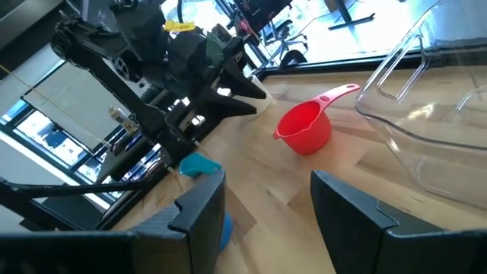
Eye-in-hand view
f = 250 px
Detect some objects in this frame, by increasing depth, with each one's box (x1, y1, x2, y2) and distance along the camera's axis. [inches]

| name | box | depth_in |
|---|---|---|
| clear plastic container | [356, 0, 487, 208] | 12.0 |
| red measuring cup | [273, 84, 360, 155] | 15.6 |
| office chair | [260, 19, 308, 61] | 138.0 |

